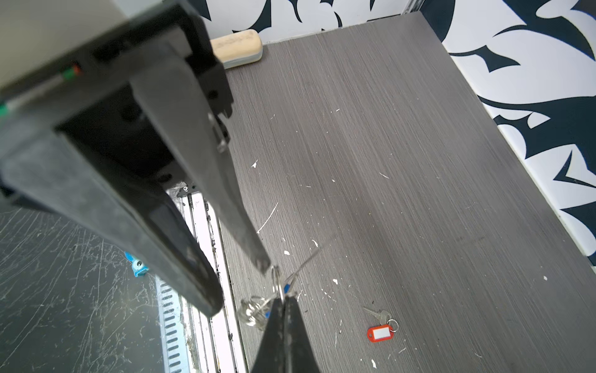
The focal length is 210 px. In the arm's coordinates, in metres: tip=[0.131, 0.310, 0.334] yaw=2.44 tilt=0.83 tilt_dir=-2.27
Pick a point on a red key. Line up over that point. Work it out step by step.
Red key: pixel (380, 333)
Where the gripper would land: (281, 282)
Error right in the image ≈ 0.179 m
Error up in the image ≈ -0.079 m
Image right, in the arm's axes = (cos(yaw), sin(yaw)) = (cos(2.44), sin(2.44)) = (-0.764, 0.645)
Image up, in the arm's axes = (-sin(yaw), cos(yaw)) = (-0.645, -0.764)
Move = error right × image right + error up × image up = 0.179 × (-0.764, 0.645) + (-0.079) × (-0.645, -0.764) = (-0.086, 0.176) m
Goal = tip + move = (0.131, 0.310) + (-0.086, 0.176) = (0.045, 0.486) m
Distance to move = √((-0.086)² + 0.176²) = 0.196 m
Already lined up (within 0.02 m)? 0.196 ≥ 0.02, so no
